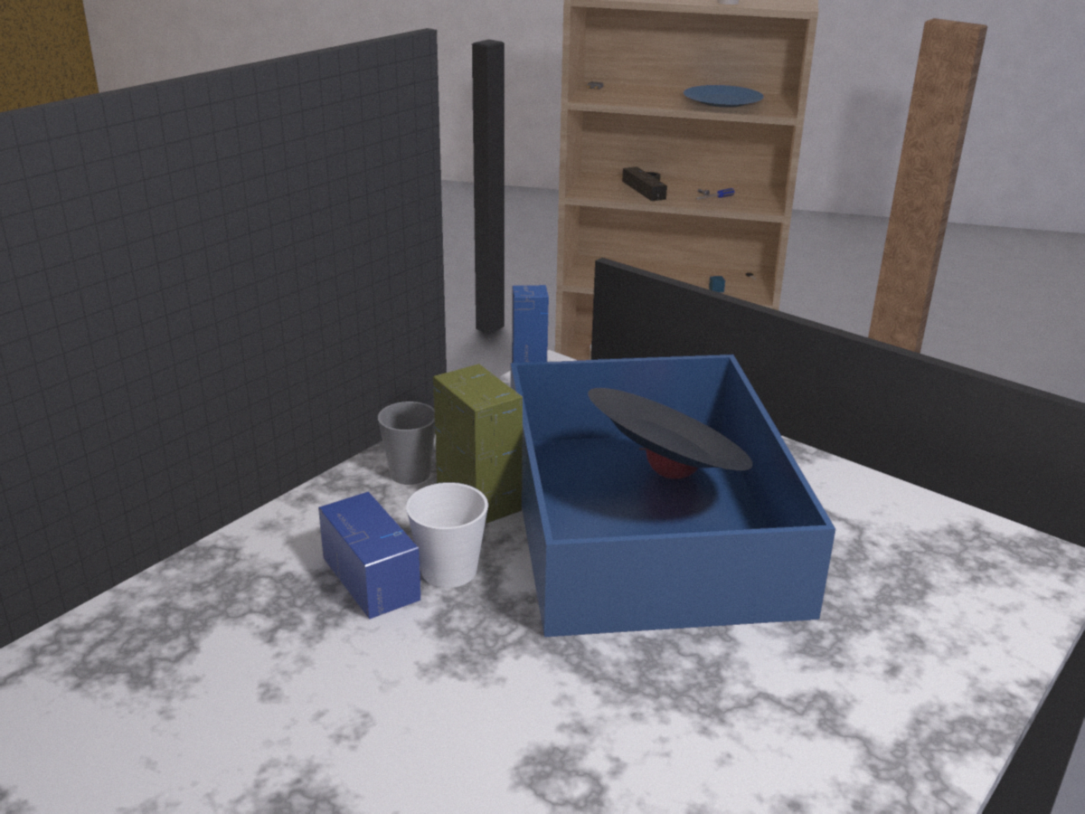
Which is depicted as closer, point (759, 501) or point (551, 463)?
point (759, 501)

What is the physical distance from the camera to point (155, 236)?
4.570ft

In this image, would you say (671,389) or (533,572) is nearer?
(533,572)

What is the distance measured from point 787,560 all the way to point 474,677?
0.344 metres

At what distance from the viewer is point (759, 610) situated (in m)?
1.176

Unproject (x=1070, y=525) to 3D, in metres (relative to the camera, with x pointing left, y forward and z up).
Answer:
(-0.698, 1.455, -0.157)

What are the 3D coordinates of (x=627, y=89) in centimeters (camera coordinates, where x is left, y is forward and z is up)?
(-23.4, 301.0, 86.6)

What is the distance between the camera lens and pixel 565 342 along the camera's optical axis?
10.831 ft

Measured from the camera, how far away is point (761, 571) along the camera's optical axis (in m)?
1.149

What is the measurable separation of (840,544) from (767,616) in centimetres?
18.5

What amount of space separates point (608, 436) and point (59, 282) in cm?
71.9

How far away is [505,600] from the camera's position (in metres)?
1.211

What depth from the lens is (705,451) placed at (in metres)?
1.337

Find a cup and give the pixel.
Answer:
[408, 444]

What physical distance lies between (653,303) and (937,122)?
1557 millimetres

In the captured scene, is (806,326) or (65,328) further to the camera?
(806,326)

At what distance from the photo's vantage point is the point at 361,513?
4.019 feet

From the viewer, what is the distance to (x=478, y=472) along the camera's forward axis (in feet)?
4.240
